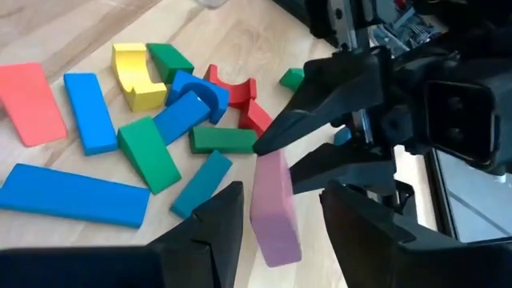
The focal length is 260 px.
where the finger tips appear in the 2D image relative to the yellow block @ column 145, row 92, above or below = below
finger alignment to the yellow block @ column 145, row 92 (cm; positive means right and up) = [-11.3, 1.8]
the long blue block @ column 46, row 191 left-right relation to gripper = left
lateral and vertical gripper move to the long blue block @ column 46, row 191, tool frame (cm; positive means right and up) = [-15.6, -3.7]
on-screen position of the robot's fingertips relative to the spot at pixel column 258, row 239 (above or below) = above
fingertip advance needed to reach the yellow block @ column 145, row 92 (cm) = 14.1
